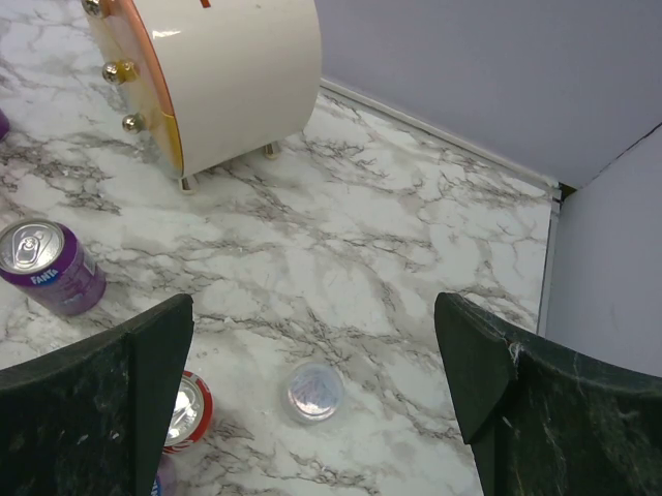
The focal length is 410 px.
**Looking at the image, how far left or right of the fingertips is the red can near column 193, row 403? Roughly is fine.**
Left by 10 cm

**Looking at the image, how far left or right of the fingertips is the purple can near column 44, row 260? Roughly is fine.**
Left by 24 cm

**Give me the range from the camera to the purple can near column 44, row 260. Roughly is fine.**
About 35 cm

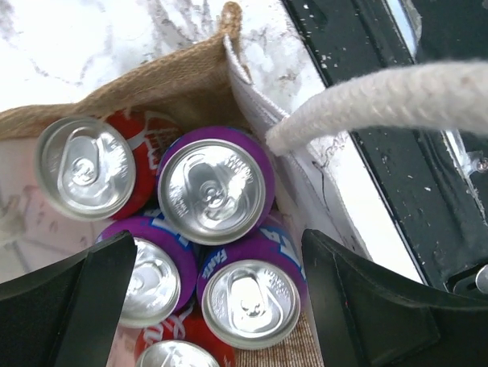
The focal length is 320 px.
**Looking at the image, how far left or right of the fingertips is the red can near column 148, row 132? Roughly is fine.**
Left by 4 cm

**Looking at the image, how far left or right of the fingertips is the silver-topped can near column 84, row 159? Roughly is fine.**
Left by 7 cm

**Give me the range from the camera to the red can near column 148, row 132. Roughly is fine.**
About 17 cm

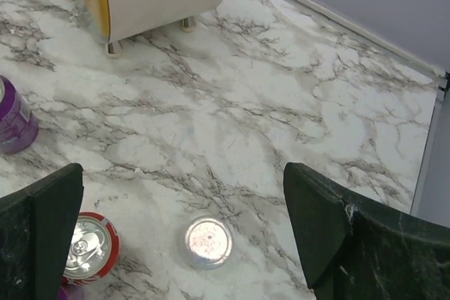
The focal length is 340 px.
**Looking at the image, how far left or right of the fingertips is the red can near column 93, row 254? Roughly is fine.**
Left by 9 cm

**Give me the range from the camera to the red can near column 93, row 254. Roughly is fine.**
About 30 cm

